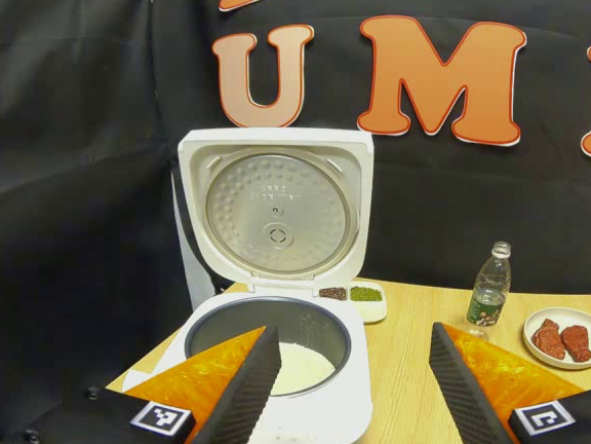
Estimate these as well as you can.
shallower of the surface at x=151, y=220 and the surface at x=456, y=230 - The surface at x=456, y=230.
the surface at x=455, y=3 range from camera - 47 cm.
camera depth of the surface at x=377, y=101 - 64 cm.
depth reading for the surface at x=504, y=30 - 44 cm.
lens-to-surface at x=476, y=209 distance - 63 cm.
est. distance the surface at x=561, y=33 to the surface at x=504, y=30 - 13 cm.
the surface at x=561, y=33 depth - 38 cm.
